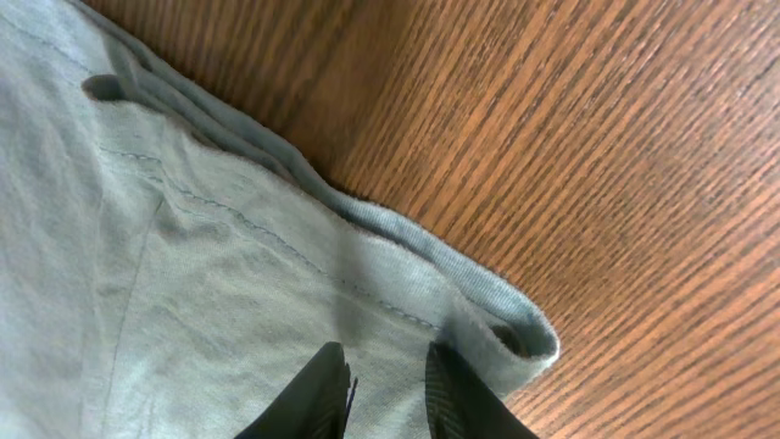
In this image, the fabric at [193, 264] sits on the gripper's left.
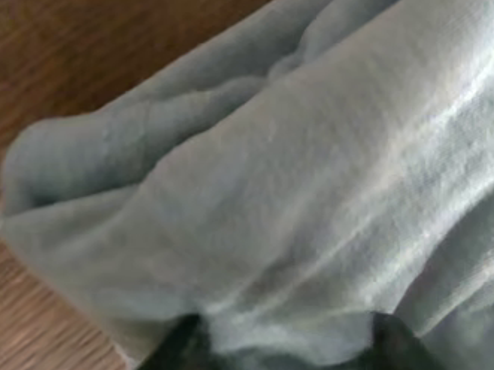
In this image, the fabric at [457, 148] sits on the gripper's right.
